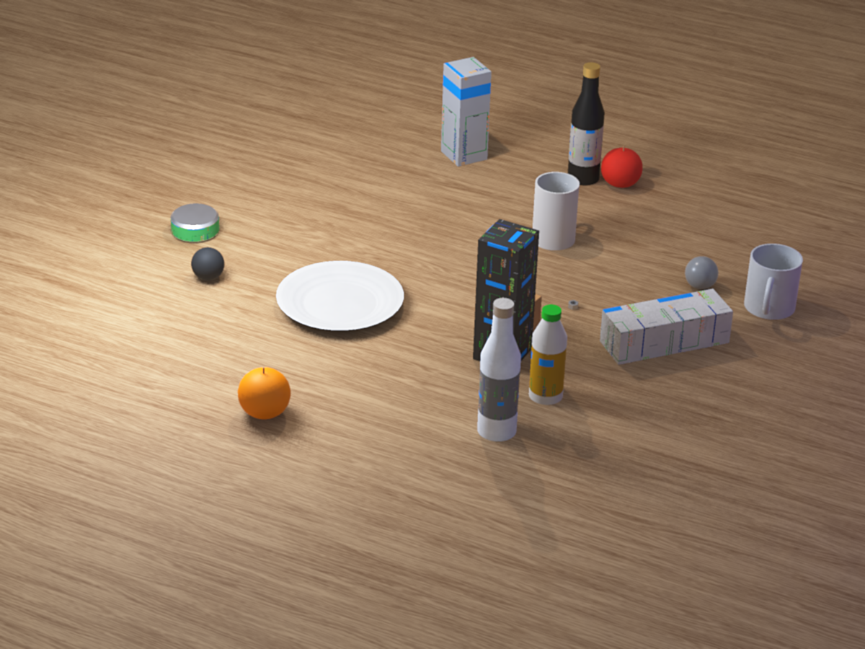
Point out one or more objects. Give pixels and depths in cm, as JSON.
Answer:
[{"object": "bottle", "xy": [587, 129], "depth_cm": 357.5}]

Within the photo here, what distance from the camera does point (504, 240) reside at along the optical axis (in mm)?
3033

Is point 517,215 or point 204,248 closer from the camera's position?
point 204,248

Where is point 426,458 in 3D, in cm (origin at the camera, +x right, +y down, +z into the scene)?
(-0.9, 20.1, 294.0)

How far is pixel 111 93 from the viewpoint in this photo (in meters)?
3.902

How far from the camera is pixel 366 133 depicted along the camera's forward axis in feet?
12.428

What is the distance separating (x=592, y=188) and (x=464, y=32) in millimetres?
696

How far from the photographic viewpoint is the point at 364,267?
335.0 centimetres

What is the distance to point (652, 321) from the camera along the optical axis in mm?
3151

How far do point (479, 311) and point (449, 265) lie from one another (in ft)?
1.004

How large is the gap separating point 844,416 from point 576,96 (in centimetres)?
112.6

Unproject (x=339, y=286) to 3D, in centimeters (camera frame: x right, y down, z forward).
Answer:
(-15.7, -6.4, 332.3)

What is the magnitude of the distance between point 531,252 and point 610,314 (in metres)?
0.195

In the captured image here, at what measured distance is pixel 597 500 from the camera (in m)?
2.866

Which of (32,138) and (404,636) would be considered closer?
(404,636)

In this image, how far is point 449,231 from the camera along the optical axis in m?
3.492

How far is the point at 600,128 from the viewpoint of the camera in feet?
11.761

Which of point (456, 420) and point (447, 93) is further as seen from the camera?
point (447, 93)
